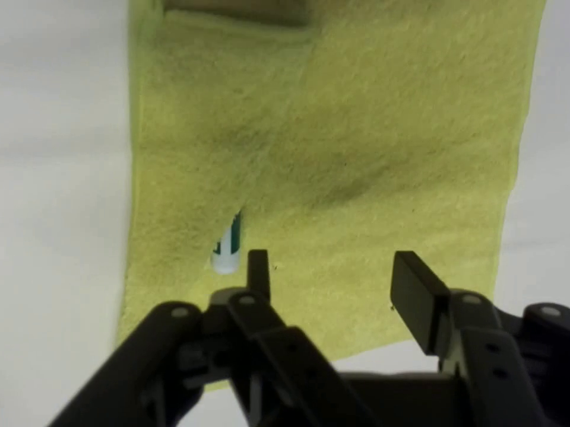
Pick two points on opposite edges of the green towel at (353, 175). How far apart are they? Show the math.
True size ≈ 22.0 cm
Edges: (135, 167), (513, 182)
Size in pixels = √((513 - 135)² + (182 - 167)²) = 378 px
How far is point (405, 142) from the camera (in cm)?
23.4
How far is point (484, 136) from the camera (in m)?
0.236
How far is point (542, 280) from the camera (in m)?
0.337
